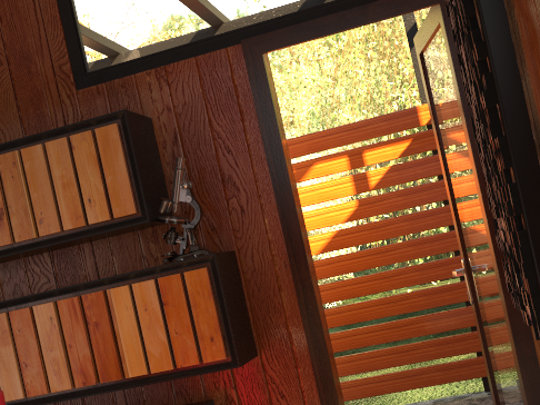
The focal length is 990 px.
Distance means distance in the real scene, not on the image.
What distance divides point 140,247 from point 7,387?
2.31 feet

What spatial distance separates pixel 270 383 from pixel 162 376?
434 millimetres

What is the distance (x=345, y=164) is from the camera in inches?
266

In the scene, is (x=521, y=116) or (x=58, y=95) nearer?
(x=521, y=116)

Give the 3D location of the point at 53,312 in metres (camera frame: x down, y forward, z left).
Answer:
(0.38, 3.35, 0.75)

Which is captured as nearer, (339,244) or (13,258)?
(13,258)

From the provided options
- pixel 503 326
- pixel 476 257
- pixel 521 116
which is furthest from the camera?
pixel 476 257

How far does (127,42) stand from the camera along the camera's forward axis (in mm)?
3679

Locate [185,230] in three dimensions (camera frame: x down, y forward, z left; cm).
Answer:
(10, 339, 29)

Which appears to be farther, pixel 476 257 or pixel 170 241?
pixel 476 257

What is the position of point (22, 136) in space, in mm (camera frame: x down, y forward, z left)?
(-254, 3726, 943)

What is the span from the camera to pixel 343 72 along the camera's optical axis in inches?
469

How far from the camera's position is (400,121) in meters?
6.70

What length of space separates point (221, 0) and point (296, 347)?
50.1 inches

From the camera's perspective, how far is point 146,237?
363 centimetres

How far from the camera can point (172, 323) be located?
3271 millimetres

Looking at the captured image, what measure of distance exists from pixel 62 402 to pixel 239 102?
4.30ft

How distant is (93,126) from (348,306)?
3673mm

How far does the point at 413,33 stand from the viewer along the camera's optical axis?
6.74 meters

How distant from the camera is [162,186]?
11.7 feet

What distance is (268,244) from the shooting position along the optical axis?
139 inches

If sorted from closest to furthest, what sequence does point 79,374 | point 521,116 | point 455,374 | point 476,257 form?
point 521,116, point 79,374, point 476,257, point 455,374

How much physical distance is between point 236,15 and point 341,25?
387 mm
